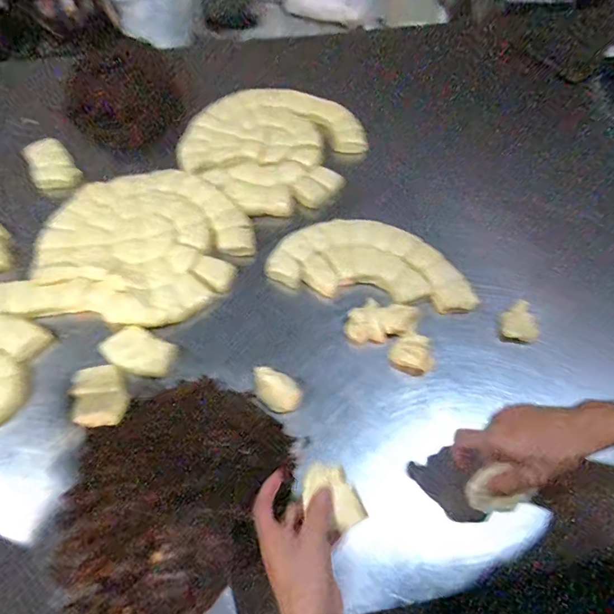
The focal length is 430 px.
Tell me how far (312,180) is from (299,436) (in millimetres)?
472

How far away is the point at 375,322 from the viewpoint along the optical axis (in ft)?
2.11

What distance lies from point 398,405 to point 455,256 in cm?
31.0

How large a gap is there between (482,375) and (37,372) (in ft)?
2.13

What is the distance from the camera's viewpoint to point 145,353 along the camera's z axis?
61.1cm

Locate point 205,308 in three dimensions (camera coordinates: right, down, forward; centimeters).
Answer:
(-16.0, 0.2, 67.9)

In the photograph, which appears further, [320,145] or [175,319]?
[320,145]

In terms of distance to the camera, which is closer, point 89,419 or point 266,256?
point 89,419

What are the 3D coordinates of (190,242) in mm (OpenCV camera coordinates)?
(-199, -110, 732)

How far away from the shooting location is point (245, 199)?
0.78 m

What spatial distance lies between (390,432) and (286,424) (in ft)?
0.46

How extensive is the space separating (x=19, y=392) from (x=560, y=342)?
2.561 feet

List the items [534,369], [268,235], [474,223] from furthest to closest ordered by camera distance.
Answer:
[268,235] > [474,223] > [534,369]

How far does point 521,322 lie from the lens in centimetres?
62.8

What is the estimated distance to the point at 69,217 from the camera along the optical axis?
752mm

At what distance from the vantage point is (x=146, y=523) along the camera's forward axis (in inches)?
18.94

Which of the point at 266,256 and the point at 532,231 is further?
the point at 266,256

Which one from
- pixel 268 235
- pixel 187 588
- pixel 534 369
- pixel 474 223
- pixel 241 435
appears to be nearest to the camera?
pixel 187 588

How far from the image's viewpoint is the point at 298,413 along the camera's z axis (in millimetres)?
586

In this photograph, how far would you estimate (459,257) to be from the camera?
0.76 m

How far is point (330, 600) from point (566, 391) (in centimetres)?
44.8

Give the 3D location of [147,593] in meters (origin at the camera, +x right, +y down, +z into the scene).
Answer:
(-0.171, 0.307, 0.460)

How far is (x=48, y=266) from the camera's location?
2.279ft
